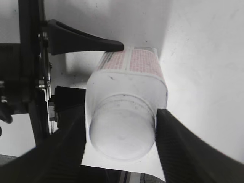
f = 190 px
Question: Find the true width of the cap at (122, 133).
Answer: 1.5 inches

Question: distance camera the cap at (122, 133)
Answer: 4.1 inches

